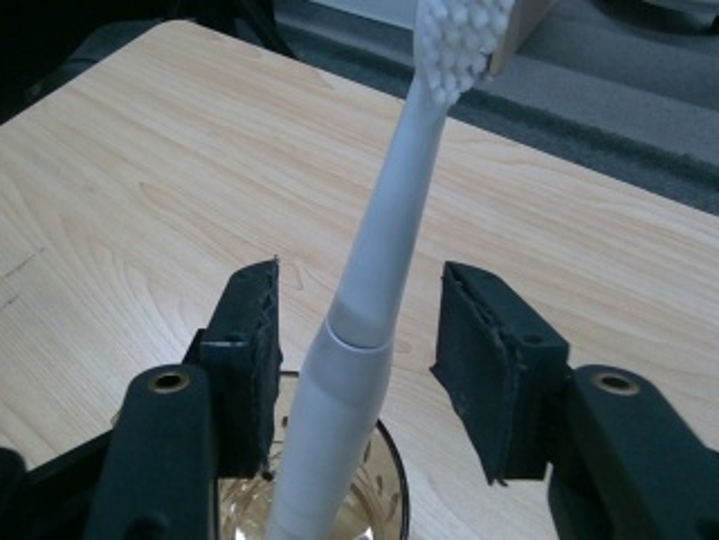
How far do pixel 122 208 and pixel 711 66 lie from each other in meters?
1.590

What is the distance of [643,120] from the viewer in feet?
4.120

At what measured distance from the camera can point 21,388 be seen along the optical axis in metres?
0.254

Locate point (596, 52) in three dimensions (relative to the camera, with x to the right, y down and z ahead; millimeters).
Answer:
(659, -607, 1418)

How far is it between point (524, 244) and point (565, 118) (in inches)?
43.61

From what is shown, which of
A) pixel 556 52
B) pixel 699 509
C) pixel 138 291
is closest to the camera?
pixel 699 509

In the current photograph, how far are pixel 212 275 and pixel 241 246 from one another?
27 mm

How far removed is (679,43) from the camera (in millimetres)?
1432

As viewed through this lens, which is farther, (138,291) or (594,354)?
(138,291)

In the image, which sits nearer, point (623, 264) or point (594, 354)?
point (594, 354)

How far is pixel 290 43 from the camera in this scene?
4.860ft

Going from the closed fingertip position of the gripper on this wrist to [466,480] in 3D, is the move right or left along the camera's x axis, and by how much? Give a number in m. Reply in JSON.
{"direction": "right", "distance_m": 0.050}

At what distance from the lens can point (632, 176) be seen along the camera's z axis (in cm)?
115.6

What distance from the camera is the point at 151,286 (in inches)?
11.43

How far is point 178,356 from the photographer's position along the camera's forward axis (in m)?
0.264

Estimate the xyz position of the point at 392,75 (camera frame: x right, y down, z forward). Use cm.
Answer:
(8.9, -54.8, 138.7)

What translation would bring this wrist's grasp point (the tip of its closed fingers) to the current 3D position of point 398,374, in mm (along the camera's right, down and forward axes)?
(21, 47, 147)

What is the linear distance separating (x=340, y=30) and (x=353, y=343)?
1604 millimetres

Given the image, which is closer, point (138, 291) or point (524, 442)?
point (524, 442)

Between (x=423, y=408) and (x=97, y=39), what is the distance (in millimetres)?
1633

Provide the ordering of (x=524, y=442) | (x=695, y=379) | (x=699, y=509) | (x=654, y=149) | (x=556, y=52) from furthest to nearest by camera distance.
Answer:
(x=556, y=52) > (x=654, y=149) > (x=695, y=379) > (x=524, y=442) > (x=699, y=509)

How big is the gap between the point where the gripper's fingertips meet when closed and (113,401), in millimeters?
199

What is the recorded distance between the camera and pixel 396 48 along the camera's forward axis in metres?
1.446

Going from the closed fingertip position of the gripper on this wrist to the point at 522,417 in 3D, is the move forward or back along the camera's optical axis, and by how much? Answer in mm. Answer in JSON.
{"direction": "back", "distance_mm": 38}

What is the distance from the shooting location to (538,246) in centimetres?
30.7

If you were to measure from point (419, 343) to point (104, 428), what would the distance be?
0.172 meters

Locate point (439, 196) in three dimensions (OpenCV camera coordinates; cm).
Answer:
(5.2, -4.9, 33.1)
